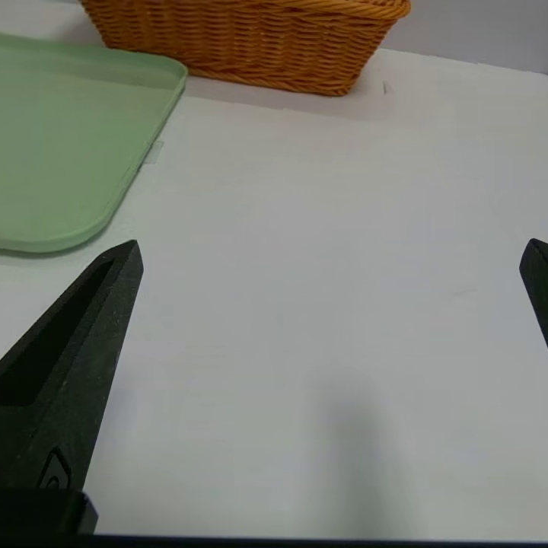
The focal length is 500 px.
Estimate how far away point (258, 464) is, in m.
0.181
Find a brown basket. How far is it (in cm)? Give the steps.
Location: (288, 44)
Edges: (111, 47), (377, 47)
Apparent size = 377 - 111 = 266 px
True size ≈ 23.4 cm
Depth = focal length × true size / apparent size = 500 × 23.4 / 266 = 44.0 cm
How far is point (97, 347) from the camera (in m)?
0.098
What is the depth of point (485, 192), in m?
0.360
